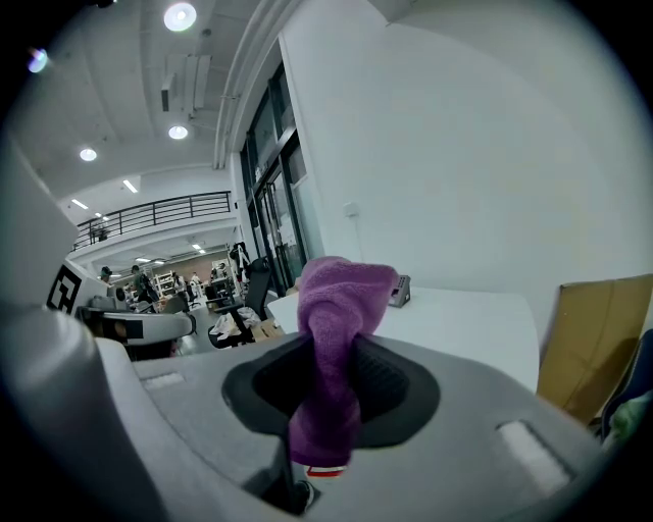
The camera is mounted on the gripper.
Give a pixel on a purple cloth, and its distance along the optical axis in meters. Write "none" for anything that's not in the picture.
Answer:
(335, 348), 0.09 m
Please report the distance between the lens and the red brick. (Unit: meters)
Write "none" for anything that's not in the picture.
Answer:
none
In this picture, how far from the camera is the spot at pixel (403, 189) in meters?
Answer:
0.73 m
